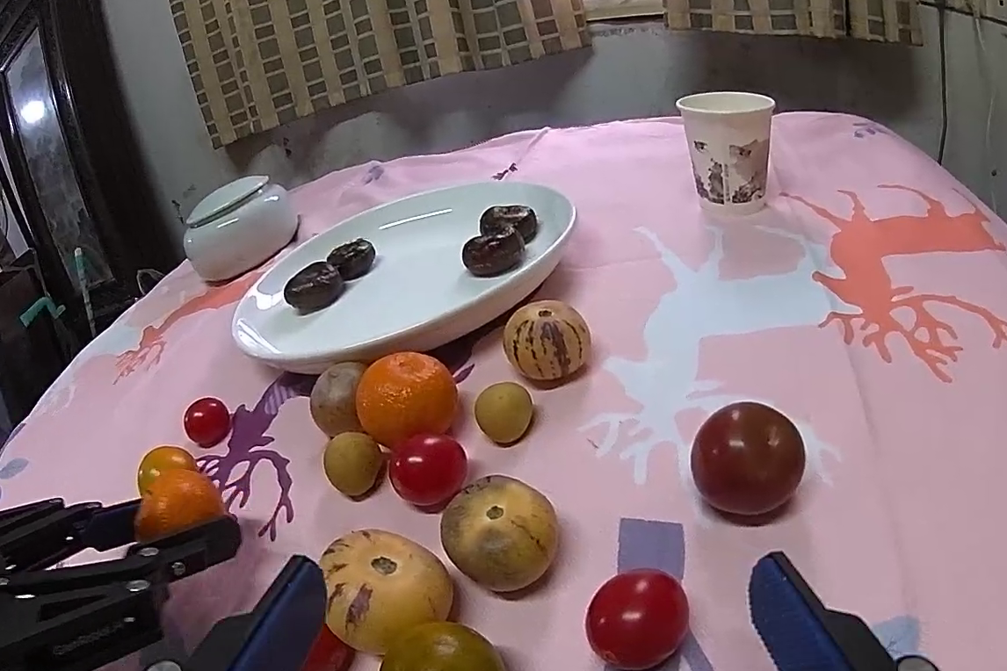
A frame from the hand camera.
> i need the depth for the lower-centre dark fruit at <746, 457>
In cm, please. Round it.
17 centimetres
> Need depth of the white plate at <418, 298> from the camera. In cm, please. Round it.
35 centimetres
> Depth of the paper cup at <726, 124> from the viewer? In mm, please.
313 millimetres
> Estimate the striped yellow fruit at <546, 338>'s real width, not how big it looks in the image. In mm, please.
41 millimetres
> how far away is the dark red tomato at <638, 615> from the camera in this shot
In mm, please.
142 millimetres
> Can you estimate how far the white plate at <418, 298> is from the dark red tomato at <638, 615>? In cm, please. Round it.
27 centimetres
